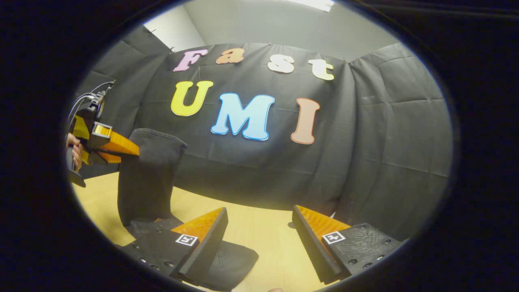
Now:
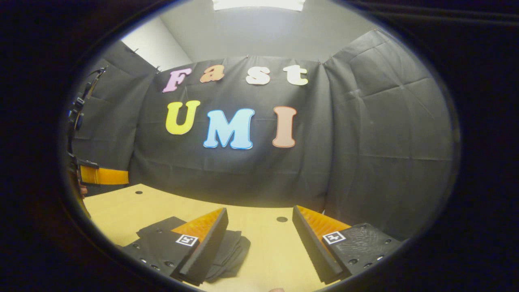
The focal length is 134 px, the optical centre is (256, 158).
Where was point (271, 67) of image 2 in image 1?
[296, 57]
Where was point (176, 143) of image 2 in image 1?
[180, 125]
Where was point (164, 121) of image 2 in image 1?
[169, 101]
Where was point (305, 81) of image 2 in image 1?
[331, 76]
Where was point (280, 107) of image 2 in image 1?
[303, 99]
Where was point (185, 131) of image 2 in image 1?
[191, 113]
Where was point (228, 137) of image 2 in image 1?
[241, 124]
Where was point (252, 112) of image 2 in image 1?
[272, 99]
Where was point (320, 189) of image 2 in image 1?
[333, 193]
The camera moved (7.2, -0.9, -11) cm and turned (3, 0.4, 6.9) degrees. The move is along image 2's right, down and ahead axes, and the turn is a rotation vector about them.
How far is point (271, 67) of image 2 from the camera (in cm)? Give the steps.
In image 1: (296, 57)
Lens distortion: too large to triangulate
Depth ≈ 87.3 cm
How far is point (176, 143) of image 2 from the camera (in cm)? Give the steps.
In image 1: (180, 125)
Lens distortion: too large to triangulate
Depth ≈ 93.3 cm
